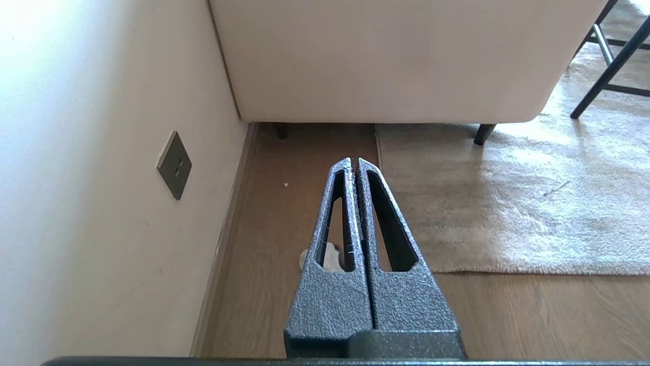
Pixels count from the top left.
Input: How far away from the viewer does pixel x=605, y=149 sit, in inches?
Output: 41.7
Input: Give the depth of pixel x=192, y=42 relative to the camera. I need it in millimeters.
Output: 614
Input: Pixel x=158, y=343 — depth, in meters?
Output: 0.519
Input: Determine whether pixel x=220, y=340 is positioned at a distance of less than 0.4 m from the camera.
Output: no
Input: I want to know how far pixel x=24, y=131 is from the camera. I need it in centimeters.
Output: 28.0
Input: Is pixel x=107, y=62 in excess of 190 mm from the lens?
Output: yes
